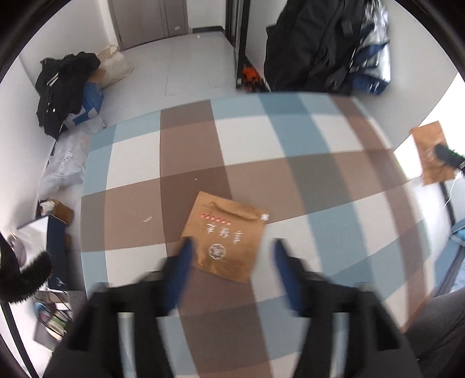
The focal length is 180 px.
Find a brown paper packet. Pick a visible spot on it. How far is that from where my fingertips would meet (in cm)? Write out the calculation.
Where the fingertips would meet: pixel (231, 245), depth ~ 13.1 cm
Brown paper packet: pixel (226, 238), depth ~ 14.2 cm
Ahead = object depth - fingertip depth = 14.2 - 13.1 = 1.1 cm
Right of the fingertips ~ -0.4 cm
Down from the fingertips ~ -0.2 cm
Total distance = sqrt(ahead**2 + right**2 + down**2) = sqrt(1.1**2 + (-0.4)**2 + (-0.2)**2) = 1.2 cm
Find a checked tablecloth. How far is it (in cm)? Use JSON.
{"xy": [261, 140], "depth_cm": 18.4}
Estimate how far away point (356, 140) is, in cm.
19.6
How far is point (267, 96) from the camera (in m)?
0.213
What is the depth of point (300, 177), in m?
0.170
